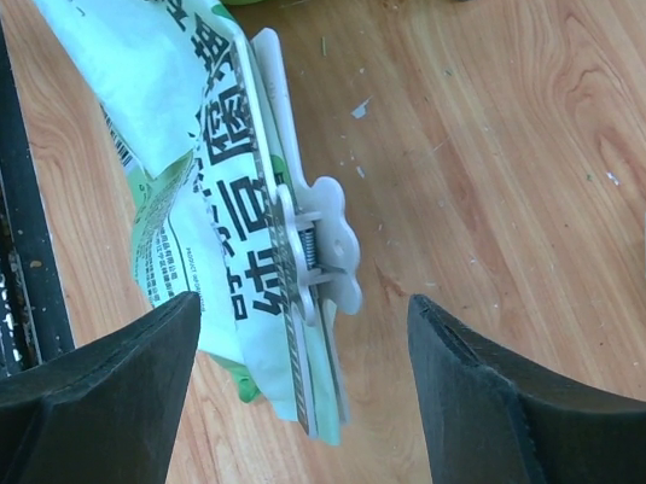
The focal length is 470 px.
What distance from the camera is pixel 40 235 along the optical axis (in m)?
0.337

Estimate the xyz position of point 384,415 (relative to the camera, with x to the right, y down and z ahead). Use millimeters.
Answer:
(36, 101, 272)

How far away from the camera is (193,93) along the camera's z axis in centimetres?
20.9

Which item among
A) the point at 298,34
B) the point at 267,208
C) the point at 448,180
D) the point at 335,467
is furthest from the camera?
the point at 298,34

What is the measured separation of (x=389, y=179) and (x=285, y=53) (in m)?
0.114

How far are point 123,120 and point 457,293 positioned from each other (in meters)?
0.203

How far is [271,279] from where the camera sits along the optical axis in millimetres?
183

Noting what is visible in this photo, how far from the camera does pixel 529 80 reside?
11.73 inches

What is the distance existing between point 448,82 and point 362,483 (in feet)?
0.824

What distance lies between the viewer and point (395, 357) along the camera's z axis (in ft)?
0.908

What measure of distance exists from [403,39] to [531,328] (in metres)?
0.202

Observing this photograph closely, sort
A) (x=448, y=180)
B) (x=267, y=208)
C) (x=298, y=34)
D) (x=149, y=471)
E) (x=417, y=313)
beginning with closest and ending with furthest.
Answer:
(x=149, y=471) → (x=417, y=313) → (x=267, y=208) → (x=448, y=180) → (x=298, y=34)

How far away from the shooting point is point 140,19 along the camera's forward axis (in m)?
0.202

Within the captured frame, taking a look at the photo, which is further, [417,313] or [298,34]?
[298,34]

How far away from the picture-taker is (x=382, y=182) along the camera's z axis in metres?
0.297

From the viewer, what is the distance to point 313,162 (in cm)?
30.4

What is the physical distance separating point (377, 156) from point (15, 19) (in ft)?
0.959

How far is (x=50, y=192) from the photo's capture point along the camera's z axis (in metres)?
0.321

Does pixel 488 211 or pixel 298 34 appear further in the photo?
pixel 298 34

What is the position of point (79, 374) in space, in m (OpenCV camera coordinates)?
(-0.043, 0.023, 0.082)

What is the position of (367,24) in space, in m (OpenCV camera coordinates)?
(0.030, -0.147, 0.317)

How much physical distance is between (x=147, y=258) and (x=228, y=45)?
0.106 metres

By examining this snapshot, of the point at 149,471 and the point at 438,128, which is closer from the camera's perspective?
the point at 149,471
